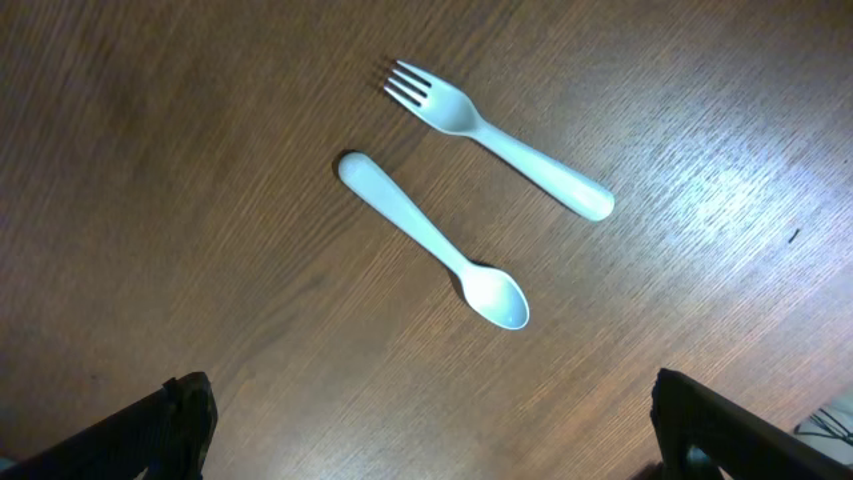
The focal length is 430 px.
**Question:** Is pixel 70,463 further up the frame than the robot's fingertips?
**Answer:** no

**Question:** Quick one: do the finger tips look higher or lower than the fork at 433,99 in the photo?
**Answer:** lower

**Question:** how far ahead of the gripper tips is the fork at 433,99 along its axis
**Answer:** around 19 centimetres

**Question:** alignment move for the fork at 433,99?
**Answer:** right by 1 centimetre / up by 4 centimetres

